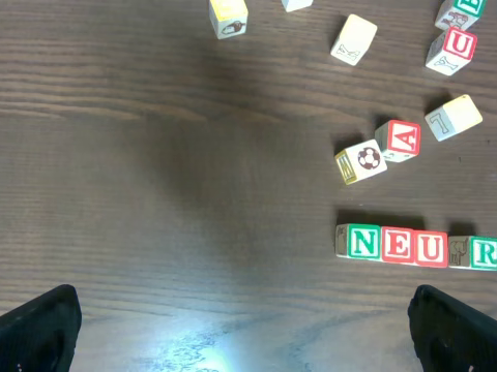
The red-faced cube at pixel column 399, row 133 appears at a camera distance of 31 cm.
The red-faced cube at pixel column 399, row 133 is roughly 4 cm across.
